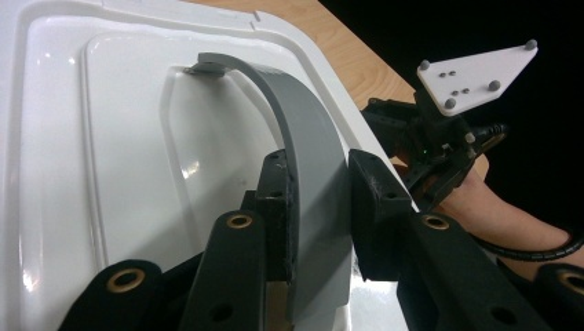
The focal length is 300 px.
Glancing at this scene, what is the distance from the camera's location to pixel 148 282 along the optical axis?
58 mm

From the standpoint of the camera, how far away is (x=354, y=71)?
0.480m

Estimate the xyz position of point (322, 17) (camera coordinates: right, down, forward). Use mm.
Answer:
(56, -270, 542)

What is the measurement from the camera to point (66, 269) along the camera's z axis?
8.9 cm

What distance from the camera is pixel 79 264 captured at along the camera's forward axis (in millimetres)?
91

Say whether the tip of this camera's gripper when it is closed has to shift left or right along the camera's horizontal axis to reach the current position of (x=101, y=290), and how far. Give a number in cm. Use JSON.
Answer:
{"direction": "left", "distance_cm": 4.5}

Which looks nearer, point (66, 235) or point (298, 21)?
point (66, 235)

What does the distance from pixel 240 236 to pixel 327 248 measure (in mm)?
29

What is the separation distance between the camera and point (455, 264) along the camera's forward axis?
58mm

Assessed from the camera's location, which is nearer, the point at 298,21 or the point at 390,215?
the point at 390,215

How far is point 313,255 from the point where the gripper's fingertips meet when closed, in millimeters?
35

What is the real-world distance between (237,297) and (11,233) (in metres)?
0.081

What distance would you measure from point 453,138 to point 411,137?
35 millimetres

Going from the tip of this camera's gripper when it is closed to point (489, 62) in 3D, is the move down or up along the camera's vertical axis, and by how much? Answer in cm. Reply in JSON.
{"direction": "up", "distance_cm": 8.2}

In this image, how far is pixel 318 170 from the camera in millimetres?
89

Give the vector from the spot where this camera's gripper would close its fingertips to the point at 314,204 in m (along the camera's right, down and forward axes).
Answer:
(-0.003, 0.004, -0.028)

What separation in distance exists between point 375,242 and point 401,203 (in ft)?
0.039

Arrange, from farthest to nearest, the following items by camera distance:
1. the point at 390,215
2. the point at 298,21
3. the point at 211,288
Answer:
the point at 298,21 → the point at 390,215 → the point at 211,288

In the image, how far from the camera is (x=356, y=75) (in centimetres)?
47.5

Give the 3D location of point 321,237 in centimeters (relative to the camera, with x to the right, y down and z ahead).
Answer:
(0.8, 2.0, 8.5)

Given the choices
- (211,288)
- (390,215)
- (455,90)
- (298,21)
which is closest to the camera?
(211,288)

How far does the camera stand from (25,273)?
84mm

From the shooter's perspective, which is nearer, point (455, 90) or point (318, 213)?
point (318, 213)

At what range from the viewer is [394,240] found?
7.6cm

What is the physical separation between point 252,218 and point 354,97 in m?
0.394

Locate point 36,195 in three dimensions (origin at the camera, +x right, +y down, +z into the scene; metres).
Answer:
(-0.082, 0.009, 0.095)

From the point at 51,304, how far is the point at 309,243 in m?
0.075
